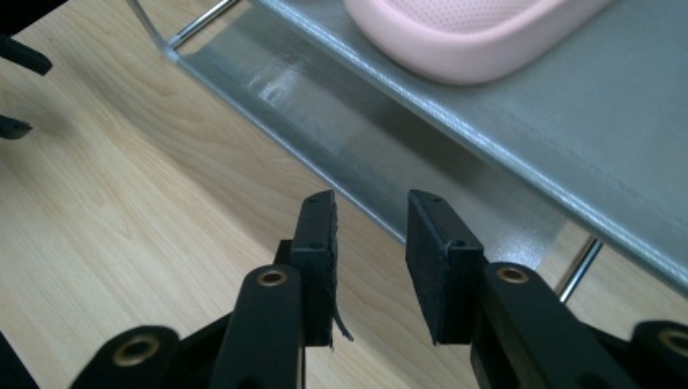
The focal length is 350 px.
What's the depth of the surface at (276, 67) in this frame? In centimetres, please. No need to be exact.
40

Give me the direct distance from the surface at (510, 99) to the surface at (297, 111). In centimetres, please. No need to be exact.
26

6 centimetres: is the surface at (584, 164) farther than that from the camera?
Yes.

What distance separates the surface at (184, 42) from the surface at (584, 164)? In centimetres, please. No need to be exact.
43

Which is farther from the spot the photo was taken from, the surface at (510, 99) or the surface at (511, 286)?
surface at (510, 99)

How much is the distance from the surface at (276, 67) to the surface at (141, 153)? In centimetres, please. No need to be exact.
17

